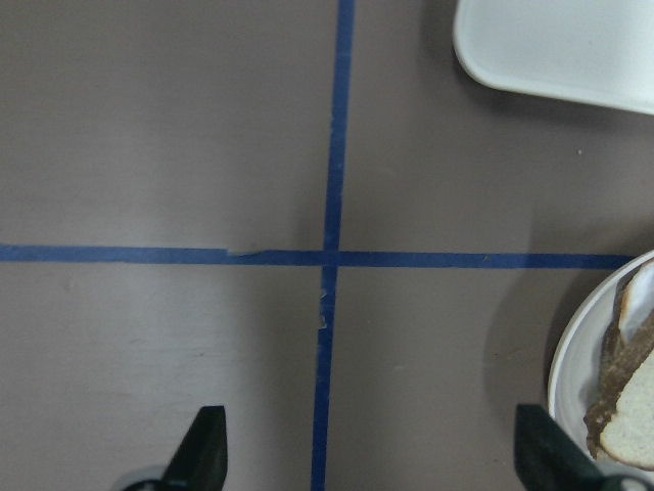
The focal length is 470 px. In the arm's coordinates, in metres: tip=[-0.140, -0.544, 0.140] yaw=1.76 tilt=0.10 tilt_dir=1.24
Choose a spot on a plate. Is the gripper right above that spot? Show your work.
Plate: pixel (575, 365)
Going straight down, the gripper lands at: (330, 300)
Error right in the picture ≈ 0.164 m
Error up in the picture ≈ -0.051 m
Picture right, in the arm's axes = (cos(yaw), sin(yaw)) = (cos(1.76), sin(1.76)) = (-0.188, 0.982)
Picture up, in the arm's axes = (-sin(yaw), cos(yaw)) = (-0.982, -0.188)
Move = error right * picture right + error up * picture up = 0.164 * (-0.188, 0.982) + (-0.051) * (-0.982, -0.188) = (0.019, 0.171) m
New position = tip + move = (-0.140, -0.544) + (0.019, 0.171) = (-0.121, -0.373) m
Distance to move = sqrt(0.019^2 + 0.171^2) = 0.172 m
Lined up (within 0.02 m)? 0.172 >= 0.02, so no
